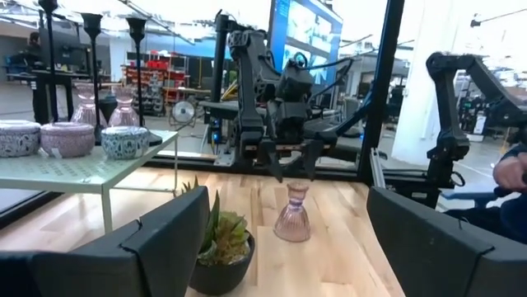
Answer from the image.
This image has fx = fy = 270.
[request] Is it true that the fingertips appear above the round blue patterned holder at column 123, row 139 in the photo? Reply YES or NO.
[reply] NO
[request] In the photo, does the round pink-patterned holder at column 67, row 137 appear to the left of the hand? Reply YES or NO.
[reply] YES
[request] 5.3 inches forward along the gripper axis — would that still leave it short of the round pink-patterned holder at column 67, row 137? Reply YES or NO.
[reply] YES
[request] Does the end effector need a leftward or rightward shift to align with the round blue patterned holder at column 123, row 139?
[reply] left
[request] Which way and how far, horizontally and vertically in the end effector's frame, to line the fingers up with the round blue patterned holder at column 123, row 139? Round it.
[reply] 22 centimeters left, 6 centimeters down
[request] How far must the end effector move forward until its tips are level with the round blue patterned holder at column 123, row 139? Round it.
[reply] 28 centimeters
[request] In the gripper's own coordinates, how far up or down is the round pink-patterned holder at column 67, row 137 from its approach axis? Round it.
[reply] 6 centimeters down
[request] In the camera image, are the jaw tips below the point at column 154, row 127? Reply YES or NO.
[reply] YES
